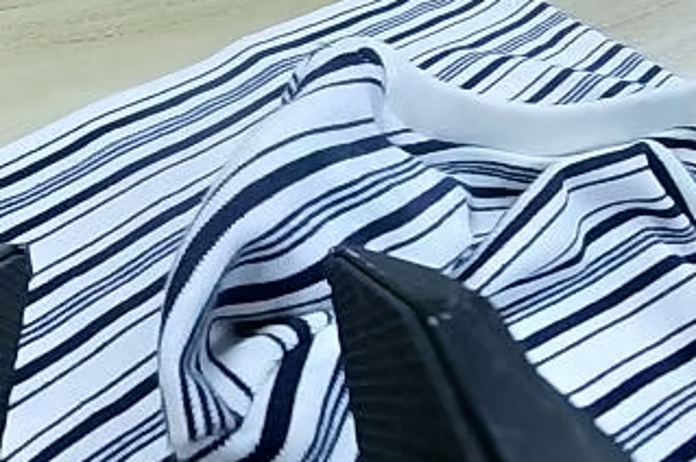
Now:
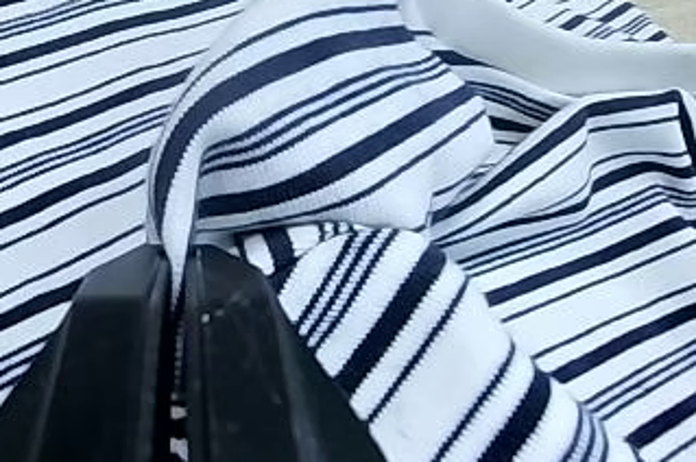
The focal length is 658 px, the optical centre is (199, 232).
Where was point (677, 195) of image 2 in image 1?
[669, 233]
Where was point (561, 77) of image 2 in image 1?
[539, 142]
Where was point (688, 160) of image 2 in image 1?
[670, 201]
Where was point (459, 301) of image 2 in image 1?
hidden
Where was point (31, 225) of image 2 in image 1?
[82, 353]
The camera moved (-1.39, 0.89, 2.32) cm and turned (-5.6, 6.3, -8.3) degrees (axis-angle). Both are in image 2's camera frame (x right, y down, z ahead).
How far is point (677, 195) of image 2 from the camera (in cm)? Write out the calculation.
Match in image 1: (669, 233)
Lens distortion: small
Without the rotation = (669, 233) rotated by (5.6, -6.3, 8.3) degrees = (567, 229)
Disparity in x = 567 - 677 = -110 px
Pixels from centre = 567 - 199 = 368 px
Depth = (focal length * move right - pixels from centre * move ahead) / disparity = (658 * (-1.39) - 368 * 2.32) / (-110) = (-914.62 - 853.76) / (-110) = -1768.38 / (-110) = 16.1 cm
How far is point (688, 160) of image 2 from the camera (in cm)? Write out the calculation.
Match in image 1: (670, 201)
Lens distortion: small
Without the rotation = (670, 201) rotated by (5.6, -6.3, 8.3) degrees = (574, 200)
Disparity in x = 574 - 688 = -114 px
Pixels from centre = 574 - 199 = 375 px
Depth = (focal length * move right - pixels from centre * move ahead) / disparity = (658 * (-1.39) - 375 * 2.32) / (-114) = (-914.62 - 870) / (-114) = -1784.62 / (-114) = 15.7 cm
